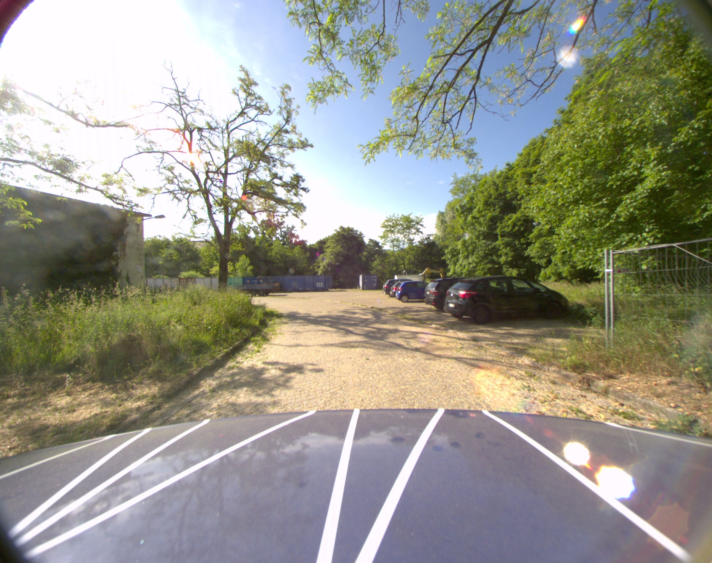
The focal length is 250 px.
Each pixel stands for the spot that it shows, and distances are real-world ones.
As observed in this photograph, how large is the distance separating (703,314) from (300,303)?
18.6 metres

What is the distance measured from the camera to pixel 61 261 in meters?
10.3

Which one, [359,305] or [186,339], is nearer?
[186,339]

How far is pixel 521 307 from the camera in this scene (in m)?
8.58

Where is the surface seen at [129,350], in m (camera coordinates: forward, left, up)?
(4.66, 4.25, -1.23)

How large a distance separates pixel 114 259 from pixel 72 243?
1.93 meters

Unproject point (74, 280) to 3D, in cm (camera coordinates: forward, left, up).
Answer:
(1103, 1249, 16)

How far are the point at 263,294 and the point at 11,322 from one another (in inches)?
1087

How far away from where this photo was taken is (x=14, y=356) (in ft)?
13.8

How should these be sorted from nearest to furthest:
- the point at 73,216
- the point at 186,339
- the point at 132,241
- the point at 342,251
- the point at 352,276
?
the point at 186,339, the point at 73,216, the point at 132,241, the point at 342,251, the point at 352,276

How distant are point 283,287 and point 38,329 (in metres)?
35.7

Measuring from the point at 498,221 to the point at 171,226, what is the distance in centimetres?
3039

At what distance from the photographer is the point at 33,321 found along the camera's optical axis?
532 cm

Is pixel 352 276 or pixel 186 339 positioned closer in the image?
pixel 186 339

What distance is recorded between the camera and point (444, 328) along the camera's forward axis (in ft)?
28.0

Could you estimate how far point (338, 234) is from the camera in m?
53.8

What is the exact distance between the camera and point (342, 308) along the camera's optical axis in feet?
51.0

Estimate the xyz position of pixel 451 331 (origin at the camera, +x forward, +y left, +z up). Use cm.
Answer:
(816, -308, -154)

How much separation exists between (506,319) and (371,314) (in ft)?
19.4

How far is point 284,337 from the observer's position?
26.2 feet

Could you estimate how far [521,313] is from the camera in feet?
28.3

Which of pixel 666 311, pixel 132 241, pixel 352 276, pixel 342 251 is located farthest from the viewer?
pixel 352 276
